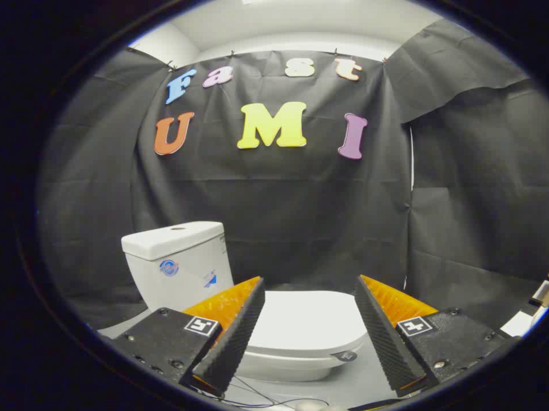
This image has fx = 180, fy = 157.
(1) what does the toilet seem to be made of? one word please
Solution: ceramic
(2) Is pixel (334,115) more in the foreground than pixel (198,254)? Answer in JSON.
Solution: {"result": false}
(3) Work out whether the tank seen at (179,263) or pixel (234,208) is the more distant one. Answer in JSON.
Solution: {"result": "pixel (234,208)"}
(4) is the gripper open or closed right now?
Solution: the gripper is open.
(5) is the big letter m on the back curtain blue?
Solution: no, it's yellow
